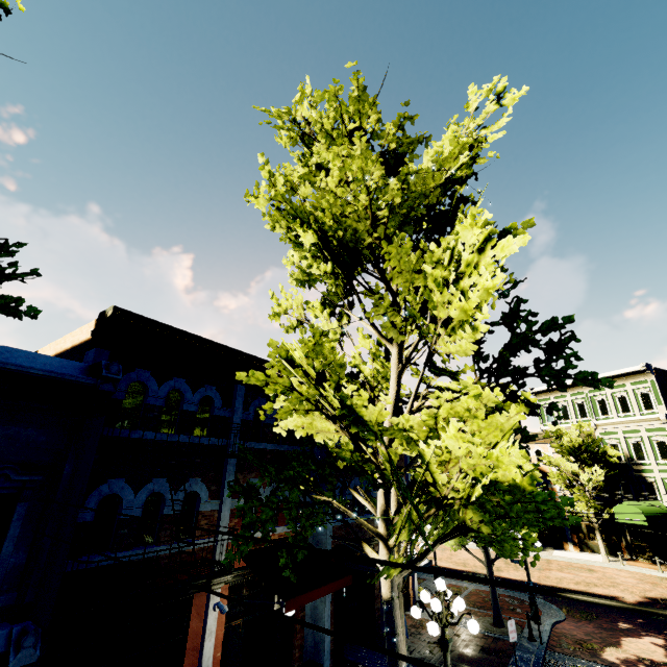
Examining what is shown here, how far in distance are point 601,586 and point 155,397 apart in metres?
27.3

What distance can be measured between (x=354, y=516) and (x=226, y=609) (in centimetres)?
497

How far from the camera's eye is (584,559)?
84.5ft

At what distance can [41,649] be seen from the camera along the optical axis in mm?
5926

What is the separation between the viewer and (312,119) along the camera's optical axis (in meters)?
8.63

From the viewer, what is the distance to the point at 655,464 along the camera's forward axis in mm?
25734

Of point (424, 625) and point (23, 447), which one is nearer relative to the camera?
point (23, 447)

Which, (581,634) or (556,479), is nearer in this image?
(581,634)

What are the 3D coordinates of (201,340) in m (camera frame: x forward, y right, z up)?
(9.45, -3.74, -0.19)

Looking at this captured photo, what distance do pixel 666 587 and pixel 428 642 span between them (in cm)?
1835

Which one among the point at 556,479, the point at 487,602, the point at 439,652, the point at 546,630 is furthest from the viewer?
the point at 556,479

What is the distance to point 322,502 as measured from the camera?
6.52m

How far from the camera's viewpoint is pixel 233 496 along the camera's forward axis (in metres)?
9.71

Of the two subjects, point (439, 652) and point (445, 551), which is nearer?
point (439, 652)

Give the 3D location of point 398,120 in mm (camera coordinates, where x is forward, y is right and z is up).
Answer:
(8391, 1639, 5362)

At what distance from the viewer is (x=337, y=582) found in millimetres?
9641

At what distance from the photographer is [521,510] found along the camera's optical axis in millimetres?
6051

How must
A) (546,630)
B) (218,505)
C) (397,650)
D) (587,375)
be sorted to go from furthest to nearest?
(546,630)
(218,505)
(397,650)
(587,375)

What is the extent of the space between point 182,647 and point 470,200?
14505mm

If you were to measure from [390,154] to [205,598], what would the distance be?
1234 centimetres

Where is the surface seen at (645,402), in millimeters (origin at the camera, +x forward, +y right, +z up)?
(27062, 25329, -5624)

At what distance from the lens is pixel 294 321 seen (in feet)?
41.2

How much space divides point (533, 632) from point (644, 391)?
75.9 feet
